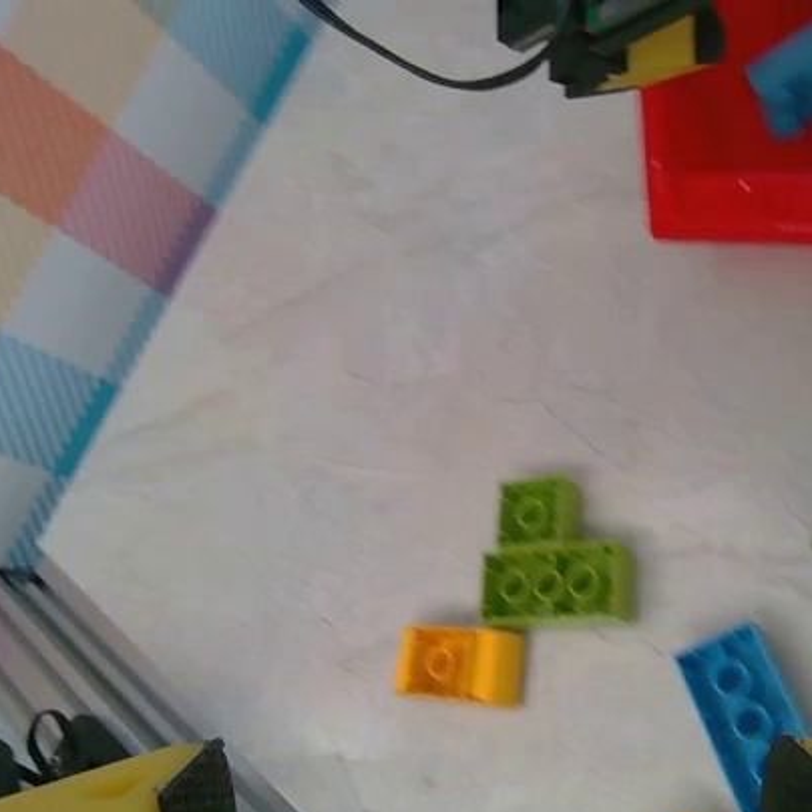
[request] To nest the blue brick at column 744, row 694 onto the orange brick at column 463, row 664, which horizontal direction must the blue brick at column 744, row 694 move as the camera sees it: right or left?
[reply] left
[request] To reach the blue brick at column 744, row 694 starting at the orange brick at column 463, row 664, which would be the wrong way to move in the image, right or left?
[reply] left
